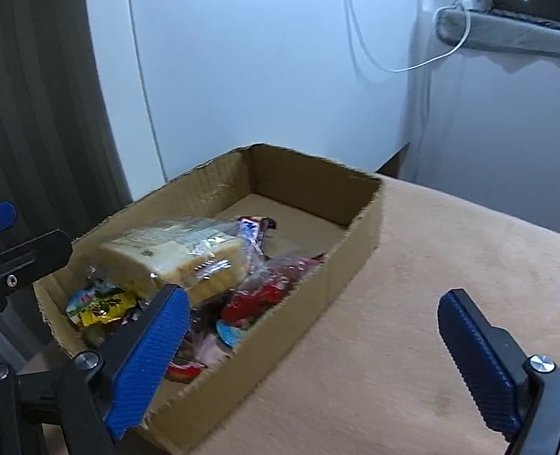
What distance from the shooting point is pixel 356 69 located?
0.495 m

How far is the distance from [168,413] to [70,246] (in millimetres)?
90

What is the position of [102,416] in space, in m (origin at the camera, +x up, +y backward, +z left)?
(-0.042, -0.060, 0.040)

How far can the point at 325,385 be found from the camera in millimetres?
204

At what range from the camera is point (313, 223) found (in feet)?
1.097

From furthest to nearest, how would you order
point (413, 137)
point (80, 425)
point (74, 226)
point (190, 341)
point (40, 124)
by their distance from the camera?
point (413, 137) → point (74, 226) → point (40, 124) → point (190, 341) → point (80, 425)

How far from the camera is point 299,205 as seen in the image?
35.2 centimetres

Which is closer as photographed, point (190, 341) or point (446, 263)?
point (190, 341)

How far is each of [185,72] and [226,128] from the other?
3.18 inches

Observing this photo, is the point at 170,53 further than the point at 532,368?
Yes

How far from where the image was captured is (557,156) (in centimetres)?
53.5

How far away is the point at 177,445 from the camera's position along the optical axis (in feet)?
0.515

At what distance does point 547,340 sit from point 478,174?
0.593m

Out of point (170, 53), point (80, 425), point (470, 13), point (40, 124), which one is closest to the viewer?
point (80, 425)

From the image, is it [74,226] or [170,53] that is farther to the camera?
[74,226]

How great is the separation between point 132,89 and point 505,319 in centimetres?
34.5

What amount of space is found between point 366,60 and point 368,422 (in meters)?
0.516

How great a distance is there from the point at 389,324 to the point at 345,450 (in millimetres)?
101

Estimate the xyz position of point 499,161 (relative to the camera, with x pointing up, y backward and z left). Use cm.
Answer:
(13.7, -63.8, -47.9)

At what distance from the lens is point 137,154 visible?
0.270 metres

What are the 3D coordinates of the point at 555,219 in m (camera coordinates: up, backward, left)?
(0.002, -0.594, -0.612)

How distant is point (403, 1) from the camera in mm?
532

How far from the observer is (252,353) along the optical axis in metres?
0.178
